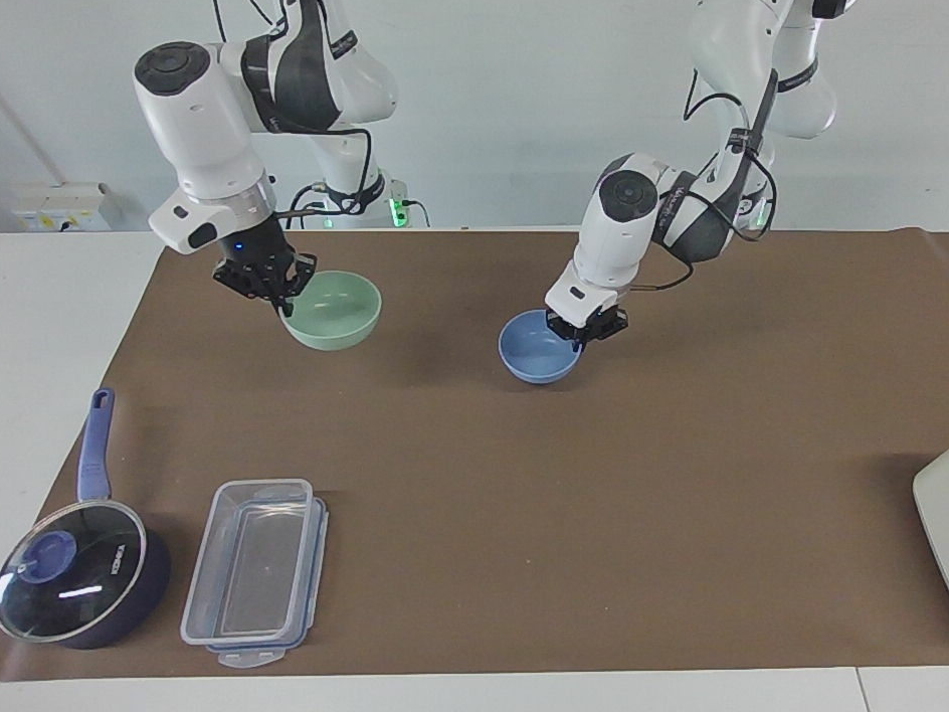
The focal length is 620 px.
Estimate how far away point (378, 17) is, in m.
1.498
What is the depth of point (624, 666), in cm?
78.7
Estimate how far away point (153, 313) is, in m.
1.105
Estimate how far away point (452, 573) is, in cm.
85.6
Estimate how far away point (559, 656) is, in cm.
79.2
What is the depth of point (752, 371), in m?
1.060
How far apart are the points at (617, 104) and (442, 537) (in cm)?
131.1
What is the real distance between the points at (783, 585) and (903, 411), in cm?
38.1
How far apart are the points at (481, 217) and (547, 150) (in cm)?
33.7
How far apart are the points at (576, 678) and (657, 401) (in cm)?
43.5
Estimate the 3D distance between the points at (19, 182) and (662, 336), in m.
1.964
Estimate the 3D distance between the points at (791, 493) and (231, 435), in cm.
86.9
